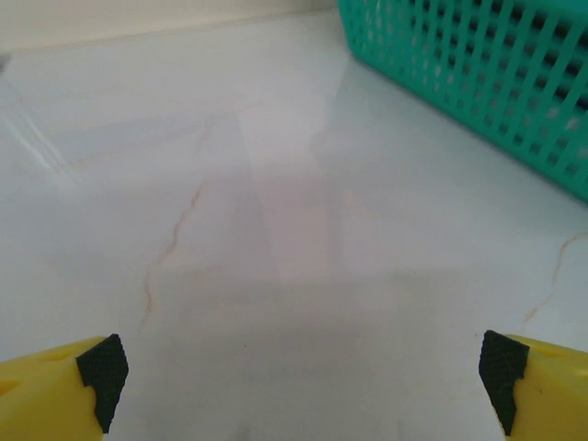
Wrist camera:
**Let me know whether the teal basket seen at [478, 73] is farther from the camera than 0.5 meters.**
No.

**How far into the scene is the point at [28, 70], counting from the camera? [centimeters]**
Roughly 34.6 centimeters from the viewpoint.

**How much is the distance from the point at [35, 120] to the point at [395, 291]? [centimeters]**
Best guess: 31.0 centimeters.

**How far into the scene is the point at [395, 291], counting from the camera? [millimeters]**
It's 177 millimeters away.

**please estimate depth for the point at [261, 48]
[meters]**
The depth is 0.330 meters.

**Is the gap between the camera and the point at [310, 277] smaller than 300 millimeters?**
Yes.

